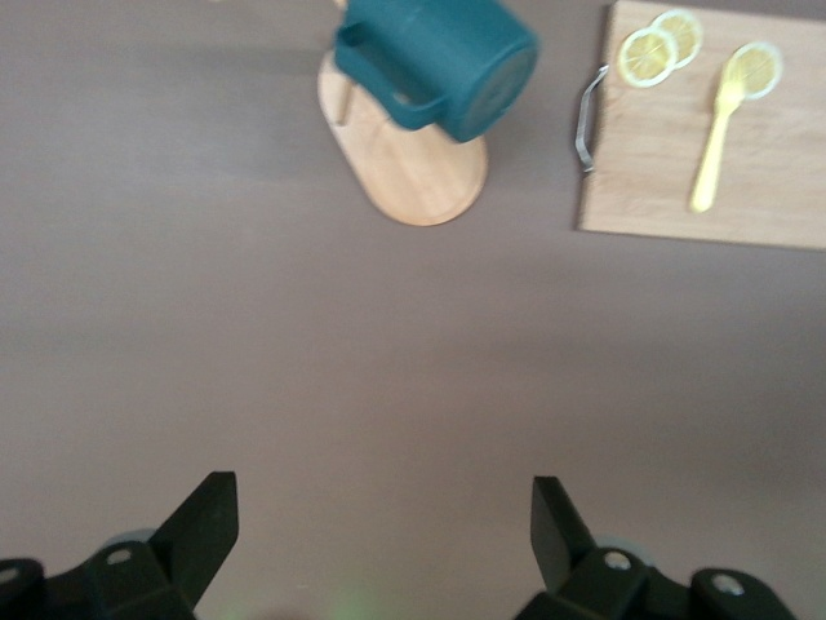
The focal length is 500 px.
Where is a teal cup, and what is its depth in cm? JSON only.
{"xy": [448, 63], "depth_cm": 28.0}
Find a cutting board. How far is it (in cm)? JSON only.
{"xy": [652, 129], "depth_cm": 54.6}
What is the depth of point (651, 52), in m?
0.524
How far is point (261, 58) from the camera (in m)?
0.518
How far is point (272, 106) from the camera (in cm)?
52.9
